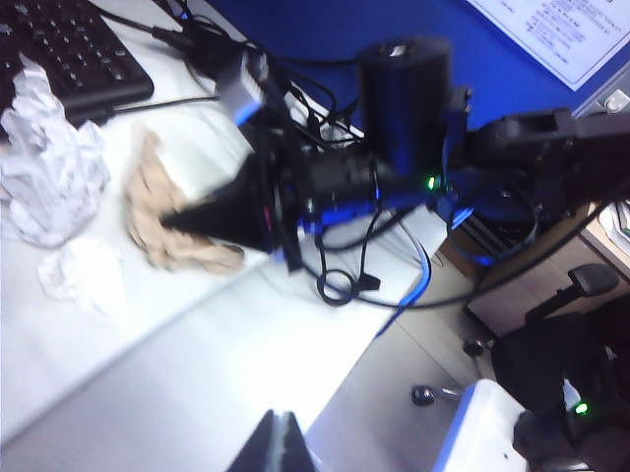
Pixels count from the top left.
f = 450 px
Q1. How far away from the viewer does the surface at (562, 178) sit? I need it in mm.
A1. 273 mm.

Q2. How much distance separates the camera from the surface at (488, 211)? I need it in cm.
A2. 29.8 cm.

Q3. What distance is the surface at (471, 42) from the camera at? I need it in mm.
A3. 578 mm.

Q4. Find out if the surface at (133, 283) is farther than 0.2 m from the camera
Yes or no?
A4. Yes.

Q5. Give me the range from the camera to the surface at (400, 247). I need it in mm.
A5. 600 mm.

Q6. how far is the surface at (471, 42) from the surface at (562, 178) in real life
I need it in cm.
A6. 37.5 cm.

